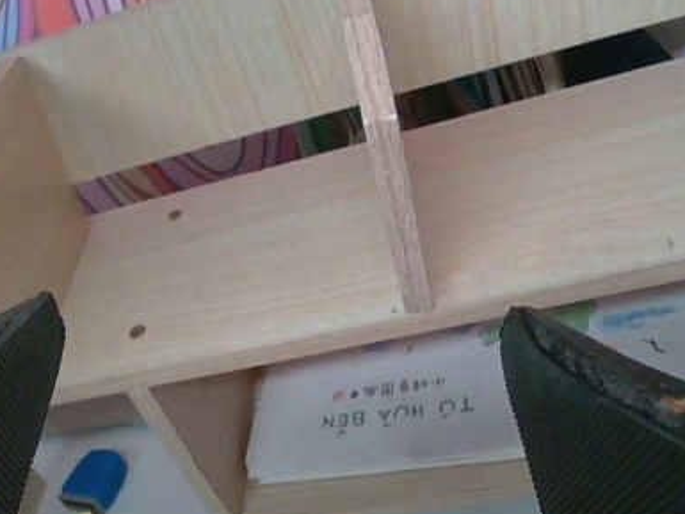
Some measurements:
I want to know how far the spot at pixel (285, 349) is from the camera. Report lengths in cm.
about 29.5 centimeters
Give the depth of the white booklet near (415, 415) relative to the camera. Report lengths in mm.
about 385 millimeters
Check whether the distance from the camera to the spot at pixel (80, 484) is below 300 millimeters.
no
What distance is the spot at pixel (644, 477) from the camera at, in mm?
about 94 millimeters
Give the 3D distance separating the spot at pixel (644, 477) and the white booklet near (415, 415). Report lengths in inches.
about 11.7 inches
